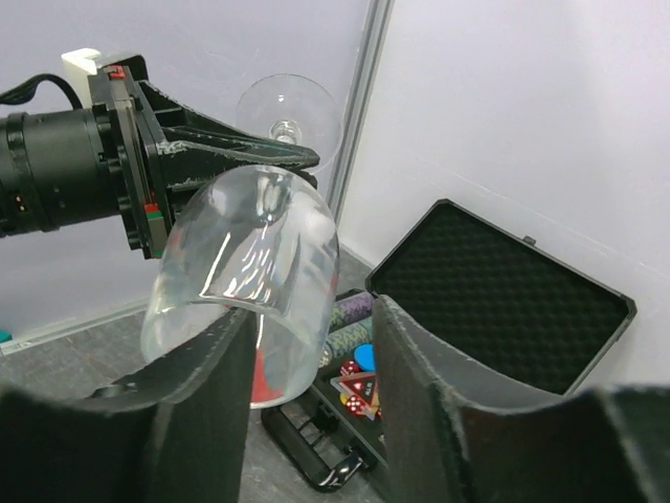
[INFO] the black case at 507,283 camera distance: 69 cm
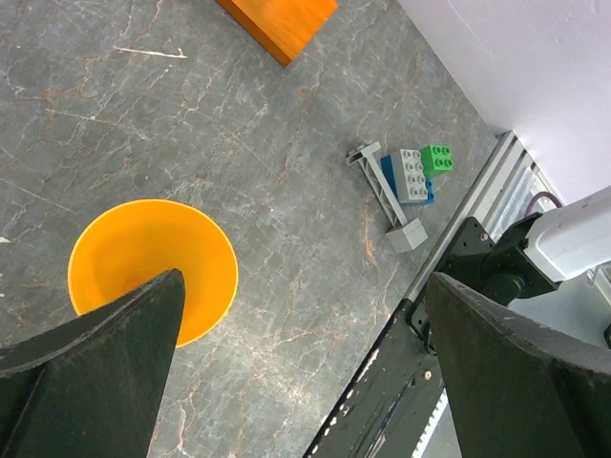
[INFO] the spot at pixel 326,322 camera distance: 45 cm
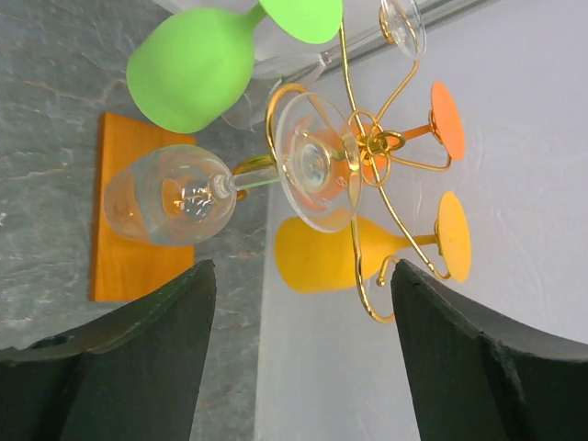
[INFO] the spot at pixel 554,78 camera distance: 44 cm
